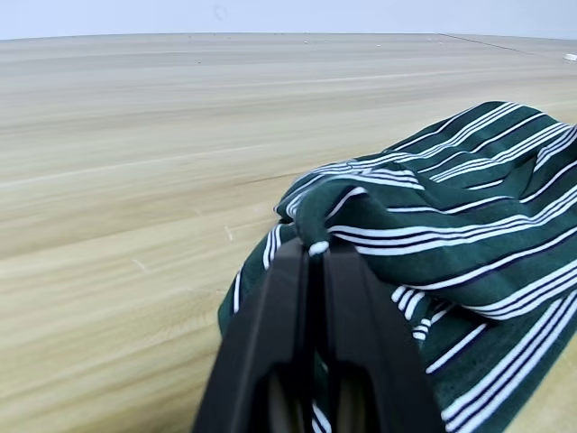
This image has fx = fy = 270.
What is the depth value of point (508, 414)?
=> 0.104 m
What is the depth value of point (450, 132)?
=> 0.251 m
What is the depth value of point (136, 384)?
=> 0.108 m
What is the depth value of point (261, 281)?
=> 0.075 m
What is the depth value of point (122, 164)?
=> 0.225 m
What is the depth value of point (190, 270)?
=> 0.151 m
